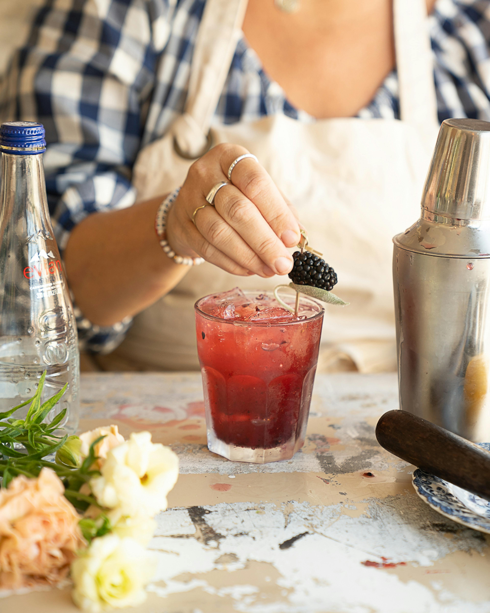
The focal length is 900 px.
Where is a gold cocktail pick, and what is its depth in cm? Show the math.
Location: (301, 250)
Endpoints: (296, 316), (305, 230)
Size in pixels = √((305 - 296)² + (316 - 230)²) = 86 px
Real size ≈ 5.6 cm
Distance from the camera = focal length × real size / size in pixels = 900 × 5.6 / 86 = 58.6 cm
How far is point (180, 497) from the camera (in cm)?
52.7
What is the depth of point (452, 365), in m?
0.55
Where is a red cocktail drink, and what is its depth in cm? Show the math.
Location: (256, 373)
Endpoints: (255, 292), (258, 461)
Size in pixels = √((258 - 255)² + (461 - 292)²) = 169 px
Real size ≈ 10.6 cm
Distance from the camera = focal length × real size / size in pixels = 900 × 10.6 / 169 = 56.4 cm
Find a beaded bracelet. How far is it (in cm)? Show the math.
Location: (163, 233)
Endpoints: (161, 203), (181, 263)
Size in pixels = √((181 - 161)² + (263 - 203)²) = 63 px
Real size ≈ 4.8 cm
Distance from the camera = focal length × real size / size in pixels = 900 × 4.8 / 63 = 68.6 cm
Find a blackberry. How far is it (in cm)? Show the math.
Location: (312, 271)
Endpoints: (293, 258), (335, 283)
Size in pixels = √((335 - 293)² + (283 - 258)²) = 49 px
Real size ≈ 3.0 cm
Distance from the camera = focal length × real size / size in pixels = 900 × 3.0 / 49 = 55.1 cm
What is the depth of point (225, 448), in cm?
57.4
